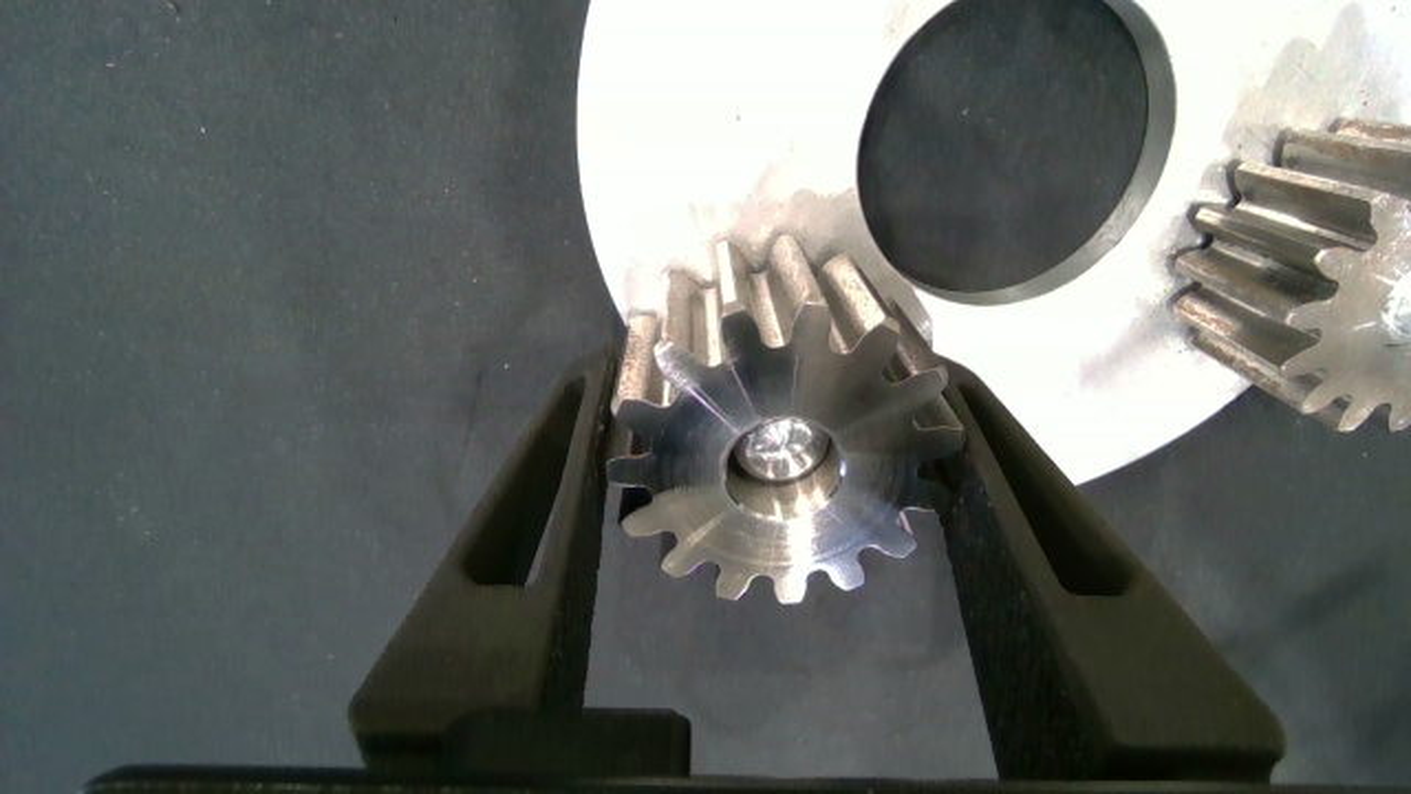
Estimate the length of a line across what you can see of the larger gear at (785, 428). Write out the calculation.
Physical size ≈ 5.6 cm
Edges: (778, 598), (793, 241)
Apparent size = sqrt((793 - 778)^2 + (598 - 241)^2) = 357 px
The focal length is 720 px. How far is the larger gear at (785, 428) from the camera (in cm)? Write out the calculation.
Distance = focal length * physical size / apparent size = 720 * 5.6 / 357 = 11.3 cm
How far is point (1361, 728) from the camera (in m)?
0.20
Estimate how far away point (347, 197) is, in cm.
11.9
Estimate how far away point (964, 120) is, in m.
0.12
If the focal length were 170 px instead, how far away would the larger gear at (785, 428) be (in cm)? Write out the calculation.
Distance = focal length * physical size / apparent size = 170 * 5.6 / 357 = 2.7 cm
